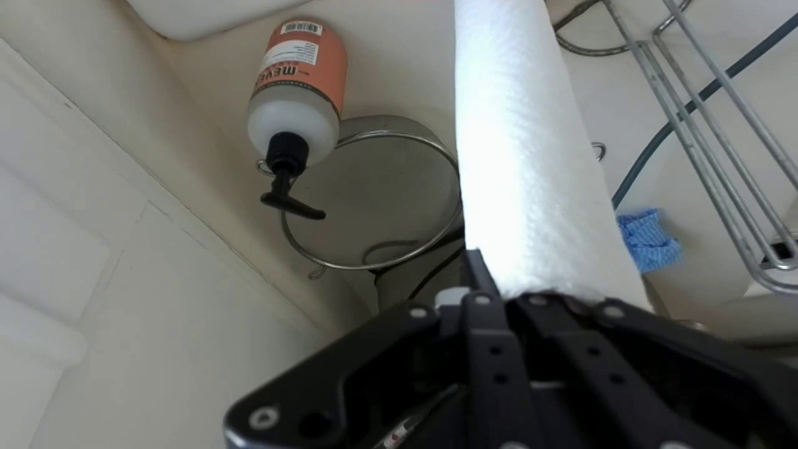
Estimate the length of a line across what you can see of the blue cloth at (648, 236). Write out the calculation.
True span ≈ 7.3 cm
Edges: (636, 211), (663, 266)
Span in the image = sqrt((663 - 636)^2 + (266 - 211)^2) = 61 px
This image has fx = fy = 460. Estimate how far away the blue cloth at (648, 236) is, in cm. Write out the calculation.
Depth = focal length * true span / span in the image = 460 * 7.3 / 61 = 55.0 cm
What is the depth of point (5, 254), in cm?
26.9
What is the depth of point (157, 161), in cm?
38.2
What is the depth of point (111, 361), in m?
0.33
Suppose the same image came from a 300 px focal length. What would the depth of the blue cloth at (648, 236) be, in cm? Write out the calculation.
Depth = focal length * true span / span in the image = 300 * 7.3 / 61 = 35.9 cm
